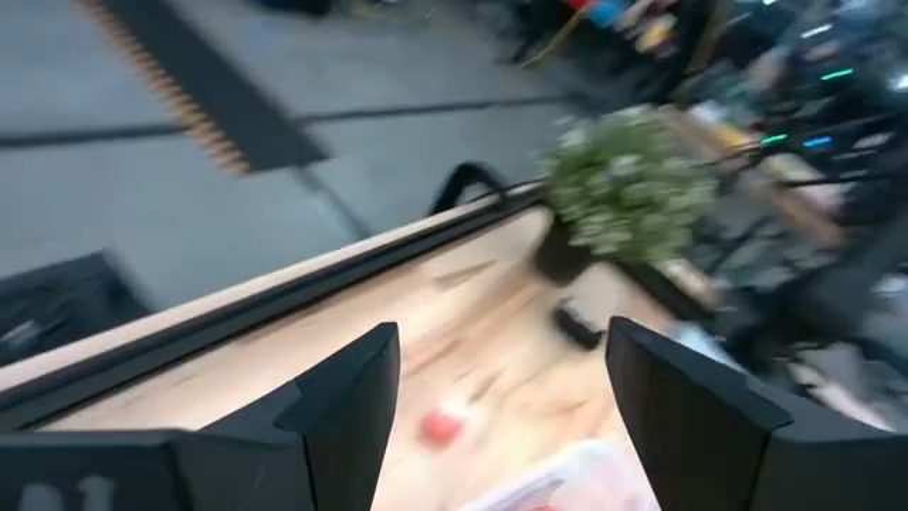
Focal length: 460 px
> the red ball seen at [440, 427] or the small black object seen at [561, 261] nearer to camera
red ball
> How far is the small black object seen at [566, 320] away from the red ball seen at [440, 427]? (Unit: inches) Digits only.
8.6
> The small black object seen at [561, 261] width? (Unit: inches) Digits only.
2.4
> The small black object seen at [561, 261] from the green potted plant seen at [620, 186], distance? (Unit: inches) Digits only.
5.2
